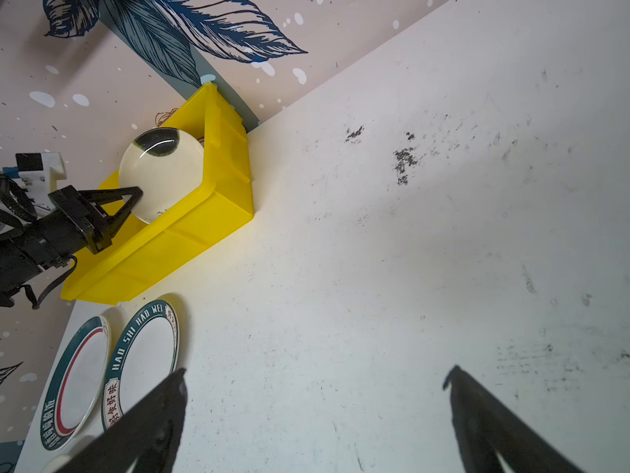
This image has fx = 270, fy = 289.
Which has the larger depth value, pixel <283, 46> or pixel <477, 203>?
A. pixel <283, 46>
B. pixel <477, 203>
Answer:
A
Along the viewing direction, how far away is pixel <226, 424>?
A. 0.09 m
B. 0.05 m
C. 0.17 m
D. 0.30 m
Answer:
D
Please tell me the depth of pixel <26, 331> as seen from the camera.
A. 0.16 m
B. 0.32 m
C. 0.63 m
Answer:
C
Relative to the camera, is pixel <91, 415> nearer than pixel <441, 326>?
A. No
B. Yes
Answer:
A
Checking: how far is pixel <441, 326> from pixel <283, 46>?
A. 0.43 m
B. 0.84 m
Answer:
A
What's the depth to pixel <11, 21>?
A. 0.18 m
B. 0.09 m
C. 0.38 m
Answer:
C
